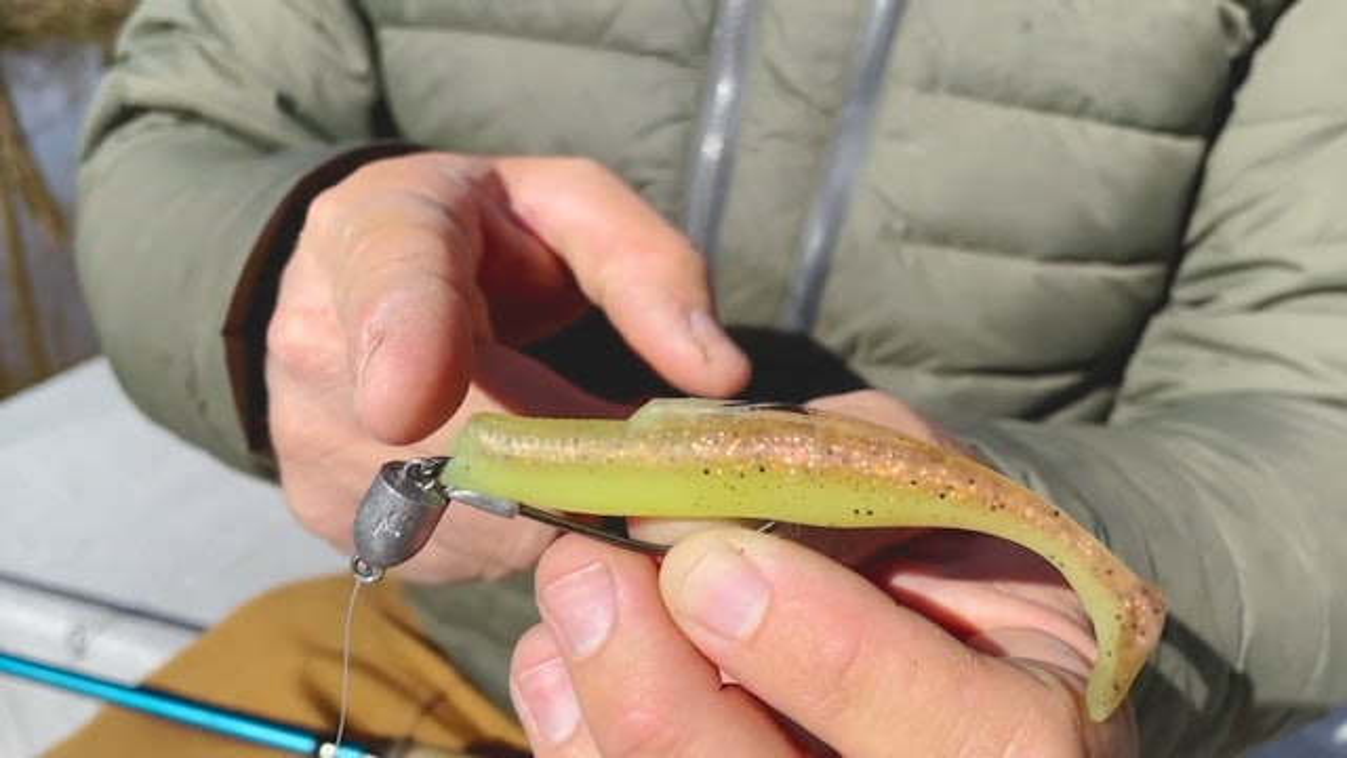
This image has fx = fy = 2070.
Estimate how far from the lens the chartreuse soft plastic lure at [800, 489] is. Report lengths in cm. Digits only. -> 30.4
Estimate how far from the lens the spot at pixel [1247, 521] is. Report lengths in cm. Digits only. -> 38.8
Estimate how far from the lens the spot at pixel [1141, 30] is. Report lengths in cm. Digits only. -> 42.4
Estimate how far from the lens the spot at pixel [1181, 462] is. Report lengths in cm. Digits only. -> 39.3
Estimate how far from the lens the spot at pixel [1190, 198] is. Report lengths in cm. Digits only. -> 44.7
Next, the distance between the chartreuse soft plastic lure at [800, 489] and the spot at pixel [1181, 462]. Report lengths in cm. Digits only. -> 11.8
